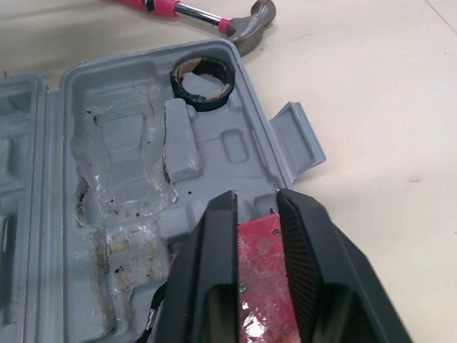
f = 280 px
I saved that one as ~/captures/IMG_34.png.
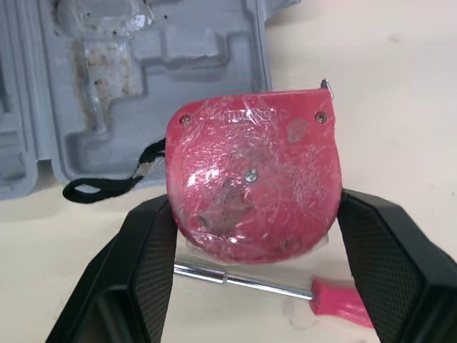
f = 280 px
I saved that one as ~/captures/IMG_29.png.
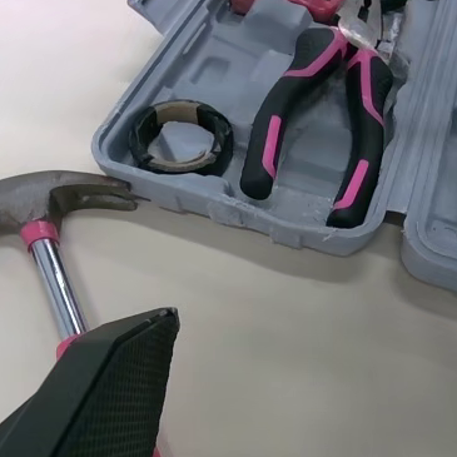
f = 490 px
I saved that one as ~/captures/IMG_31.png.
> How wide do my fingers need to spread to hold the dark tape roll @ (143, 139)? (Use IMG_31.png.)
42 mm
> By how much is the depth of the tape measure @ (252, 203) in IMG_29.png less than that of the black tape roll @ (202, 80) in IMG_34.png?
111 mm
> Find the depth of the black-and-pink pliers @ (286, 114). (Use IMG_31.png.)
210 mm
